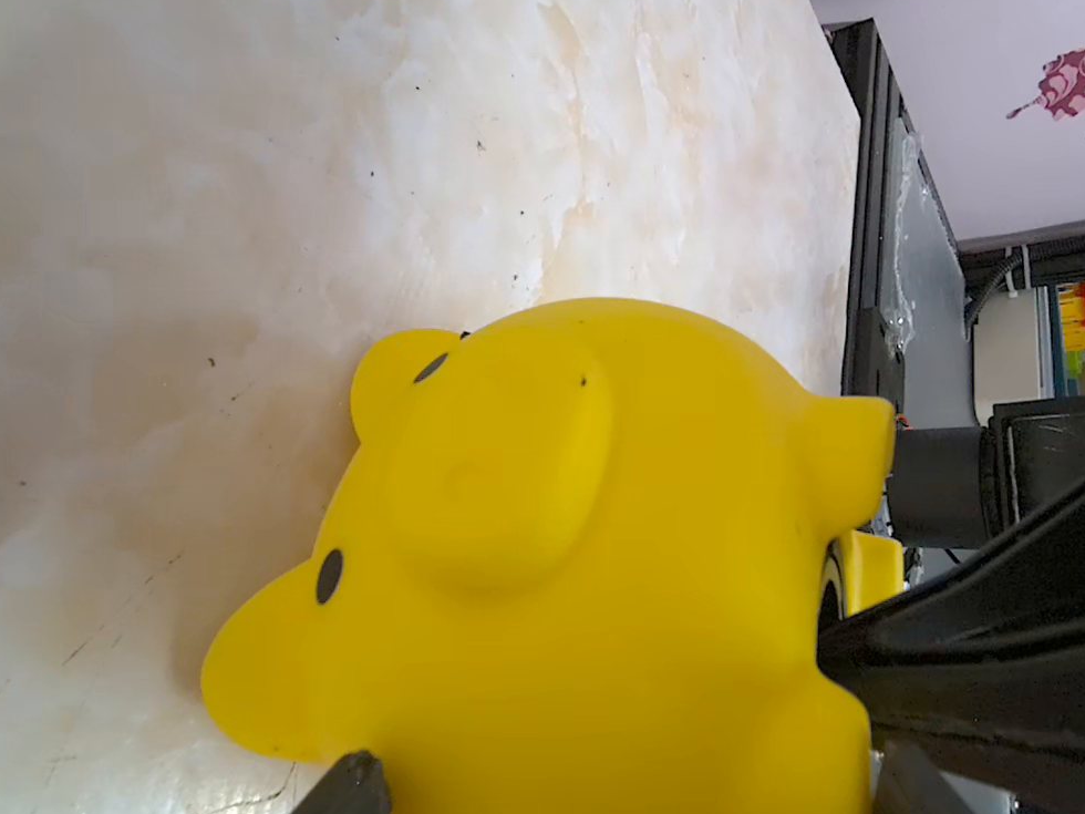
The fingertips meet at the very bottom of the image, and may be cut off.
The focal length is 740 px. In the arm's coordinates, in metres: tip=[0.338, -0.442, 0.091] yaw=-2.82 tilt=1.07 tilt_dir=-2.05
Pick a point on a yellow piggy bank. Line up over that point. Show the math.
Yellow piggy bank: at (538, 622)
Where the gripper would land: (615, 798)
Error right in the image: about -0.004 m
Error up in the image: about 0.019 m
Image right, in the arm's axes = (cos(yaw), sin(yaw)) = (cos(-2.82), sin(-2.82)) = (-0.949, -0.316)
Image up, in the arm's axes = (-sin(yaw), cos(yaw)) = (0.316, -0.949)
Move = error right * image right + error up * image up = -0.004 * (-0.949, -0.316) + 0.019 * (0.316, -0.949) = (0.010, -0.017) m
Target = tip + move = (0.338, -0.442) + (0.010, -0.017) = (0.348, -0.459) m
Distance to move = sqrt(0.010^2 + (-0.017)^2) = 0.01972 m
Lined up before moving (within 0.02 m)? 0.01972 < 0.02, so yes
